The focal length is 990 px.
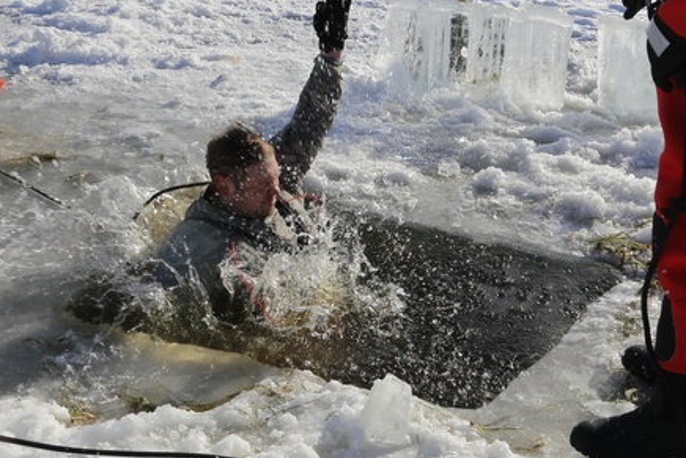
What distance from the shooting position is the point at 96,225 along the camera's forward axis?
362 cm

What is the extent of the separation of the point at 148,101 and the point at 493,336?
7.52ft

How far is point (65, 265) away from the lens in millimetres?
3399

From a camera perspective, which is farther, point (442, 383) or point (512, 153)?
point (512, 153)

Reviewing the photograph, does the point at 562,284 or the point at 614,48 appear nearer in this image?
the point at 562,284

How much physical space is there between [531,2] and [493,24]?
5.73ft

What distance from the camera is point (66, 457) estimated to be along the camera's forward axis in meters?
2.39

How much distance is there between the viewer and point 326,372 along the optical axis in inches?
113

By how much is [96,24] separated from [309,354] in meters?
3.22

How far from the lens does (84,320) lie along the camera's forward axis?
3.12 m

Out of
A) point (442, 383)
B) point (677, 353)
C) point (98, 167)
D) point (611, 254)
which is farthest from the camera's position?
point (98, 167)

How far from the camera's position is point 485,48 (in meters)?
4.61

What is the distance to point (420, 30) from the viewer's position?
4665 mm

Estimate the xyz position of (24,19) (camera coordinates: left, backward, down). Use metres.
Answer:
(1.73, -5.76, -1.17)

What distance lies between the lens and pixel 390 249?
11.4 feet

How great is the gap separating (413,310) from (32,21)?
3504 mm

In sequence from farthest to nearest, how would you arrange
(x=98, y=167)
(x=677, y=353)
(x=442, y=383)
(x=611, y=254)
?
(x=98, y=167) → (x=611, y=254) → (x=442, y=383) → (x=677, y=353)

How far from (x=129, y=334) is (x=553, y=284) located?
131cm

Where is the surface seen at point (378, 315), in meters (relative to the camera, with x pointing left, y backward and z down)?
(-0.12, -3.13, 0.26)

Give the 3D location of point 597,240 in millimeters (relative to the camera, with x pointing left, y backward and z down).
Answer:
(-900, -3443, 42)

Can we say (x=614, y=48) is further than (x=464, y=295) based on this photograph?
Yes

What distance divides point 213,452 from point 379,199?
1.60m

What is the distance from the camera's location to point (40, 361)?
9.56 ft
